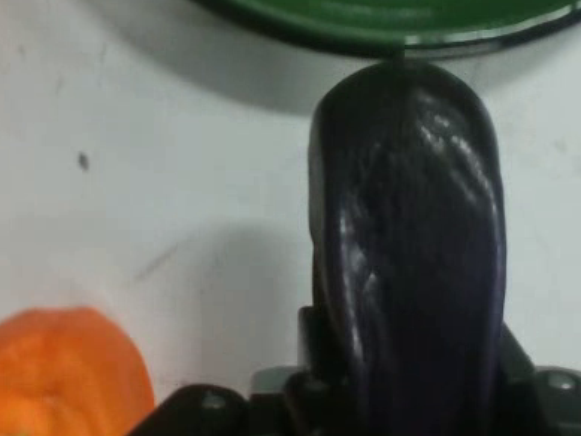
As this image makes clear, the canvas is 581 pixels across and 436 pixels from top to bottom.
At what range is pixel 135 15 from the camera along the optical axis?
0.881 ft

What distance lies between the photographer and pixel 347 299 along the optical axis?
15.4cm

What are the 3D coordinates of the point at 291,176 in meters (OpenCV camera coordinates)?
(0.000, -0.012, 0.271)

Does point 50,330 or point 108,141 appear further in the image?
point 108,141

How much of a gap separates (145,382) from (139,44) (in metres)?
0.100

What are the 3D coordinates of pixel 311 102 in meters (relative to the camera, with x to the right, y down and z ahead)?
(0.006, -0.035, 0.273)

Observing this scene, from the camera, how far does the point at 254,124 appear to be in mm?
271

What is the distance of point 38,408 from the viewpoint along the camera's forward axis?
213 mm

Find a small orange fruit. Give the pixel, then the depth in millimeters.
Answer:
(38, 418), 213 millimeters

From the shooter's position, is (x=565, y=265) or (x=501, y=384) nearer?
(x=501, y=384)

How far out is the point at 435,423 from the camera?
0.153 m

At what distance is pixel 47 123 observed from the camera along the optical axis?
264mm

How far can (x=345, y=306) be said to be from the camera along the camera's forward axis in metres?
0.154

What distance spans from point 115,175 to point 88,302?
0.125 ft

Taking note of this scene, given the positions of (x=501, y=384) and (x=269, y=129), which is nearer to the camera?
(x=501, y=384)

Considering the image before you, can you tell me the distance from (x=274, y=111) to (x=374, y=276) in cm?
12.6

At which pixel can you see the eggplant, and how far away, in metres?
[406, 268], 0.155 metres

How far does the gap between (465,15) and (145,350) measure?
5.22 inches

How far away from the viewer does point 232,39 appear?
0.271 metres
